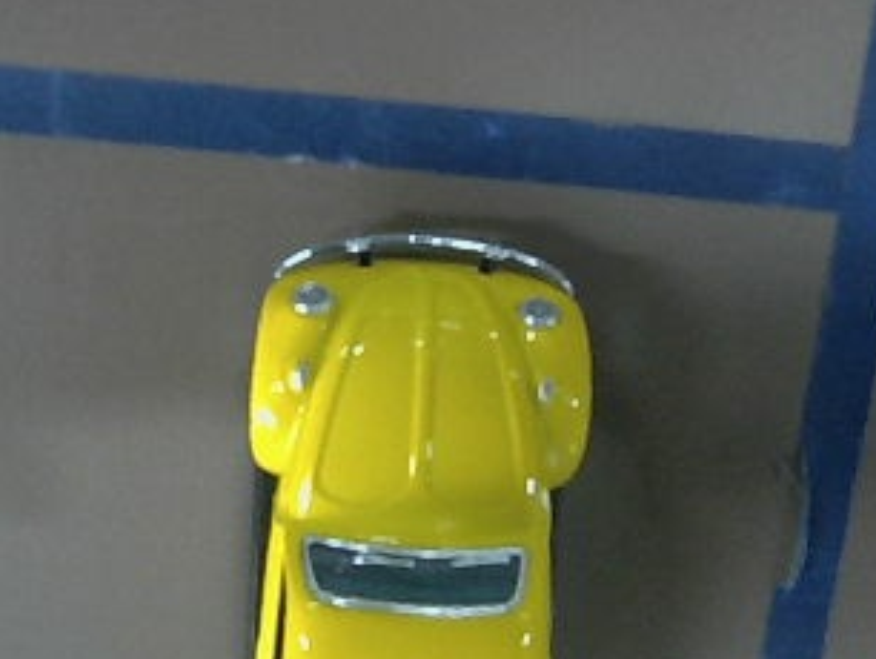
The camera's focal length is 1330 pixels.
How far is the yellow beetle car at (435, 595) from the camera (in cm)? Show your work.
Real size: about 3.9 cm
Endpoints: (263, 584), (551, 603)
Size in the image = sqrt((551 - 263)^2 + (603 - 584)^2) = 289 px
Depth = focal length * real size / size in the image = 1330 * 3.9 / 289 = 17.9 cm
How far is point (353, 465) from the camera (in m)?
0.18
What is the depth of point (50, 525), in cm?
20.9
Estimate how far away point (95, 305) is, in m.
0.20
